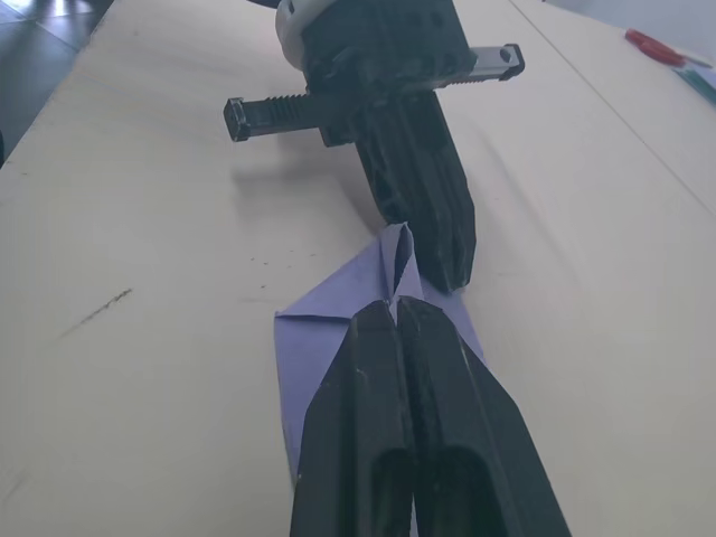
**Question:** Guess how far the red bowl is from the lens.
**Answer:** not in the image

**Question:** Under 30 cm from the camera, point (348, 130)? Return a boolean.
**Answer:** true

**Question:** Hey, which is nearer the camera, the paper or point (430, 369)?
**Answer:** point (430, 369)

**Question:** I'd like the distance from the camera to point (242, 304).
**Answer:** 14 cm

